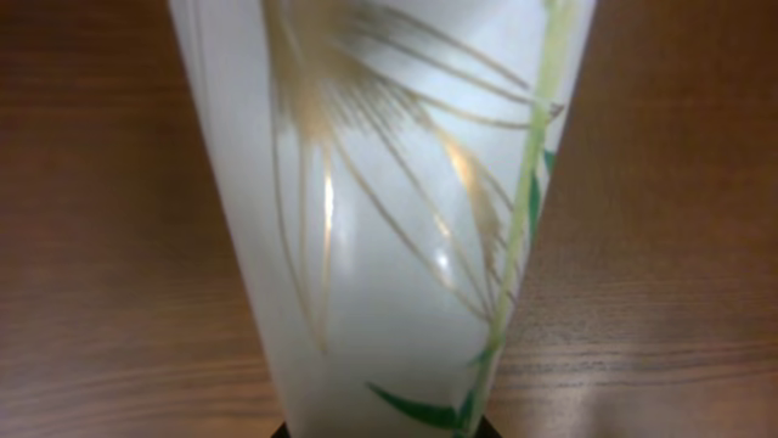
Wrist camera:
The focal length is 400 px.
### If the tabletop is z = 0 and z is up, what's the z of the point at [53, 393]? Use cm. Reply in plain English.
It's 0.0 centimetres up.

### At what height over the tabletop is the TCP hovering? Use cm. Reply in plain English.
I'd estimate 12.7 centimetres.

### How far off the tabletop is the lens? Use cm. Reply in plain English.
The camera is at 21.8 centimetres.

